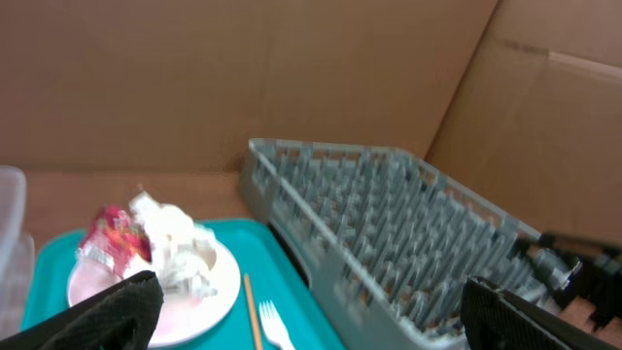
> Trimming one side off the image so that the red snack wrapper stays in, which side goes, the left or right? Answer in JSON.
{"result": "right"}
> If a crop mistakenly cut the part of the plate at [91, 278] out of the photo, which half was removed, right or left? Answer in JSON.
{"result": "left"}
> For someone behind the camera facing the same way, is the red snack wrapper on their right-hand side? Answer in JSON.
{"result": "no"}
